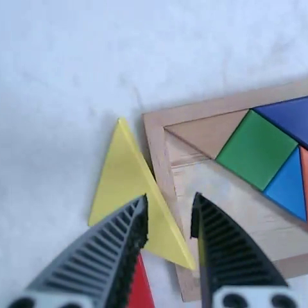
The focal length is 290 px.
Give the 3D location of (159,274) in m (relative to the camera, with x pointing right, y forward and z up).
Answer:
(0.004, 0.186, -0.077)

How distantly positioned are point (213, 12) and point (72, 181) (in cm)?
12.5

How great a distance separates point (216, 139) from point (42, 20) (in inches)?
4.53

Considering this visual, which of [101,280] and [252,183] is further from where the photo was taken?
[252,183]

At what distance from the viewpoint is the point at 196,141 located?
16.5cm

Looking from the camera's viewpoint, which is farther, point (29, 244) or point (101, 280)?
point (29, 244)

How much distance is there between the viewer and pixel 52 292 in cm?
7.9

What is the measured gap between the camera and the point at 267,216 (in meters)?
0.176

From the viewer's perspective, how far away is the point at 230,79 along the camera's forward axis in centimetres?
16.5

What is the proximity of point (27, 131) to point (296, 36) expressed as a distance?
0.530ft

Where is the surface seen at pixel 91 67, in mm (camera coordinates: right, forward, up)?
(-34, 163, 48)

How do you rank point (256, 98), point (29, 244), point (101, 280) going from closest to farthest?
1. point (101, 280)
2. point (256, 98)
3. point (29, 244)

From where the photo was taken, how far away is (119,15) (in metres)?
0.159

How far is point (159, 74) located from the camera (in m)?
0.164

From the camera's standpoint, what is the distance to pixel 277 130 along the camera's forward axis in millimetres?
161

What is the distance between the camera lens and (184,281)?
18.1cm

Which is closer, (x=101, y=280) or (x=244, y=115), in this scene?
(x=101, y=280)

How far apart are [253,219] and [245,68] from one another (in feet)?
0.296

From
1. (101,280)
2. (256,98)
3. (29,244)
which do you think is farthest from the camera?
(29,244)

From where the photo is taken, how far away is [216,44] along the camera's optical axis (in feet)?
0.531

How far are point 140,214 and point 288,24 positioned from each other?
0.438 ft

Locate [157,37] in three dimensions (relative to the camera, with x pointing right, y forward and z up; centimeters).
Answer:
(0.2, 16.1, 6.5)

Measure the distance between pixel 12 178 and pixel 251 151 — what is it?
0.458ft
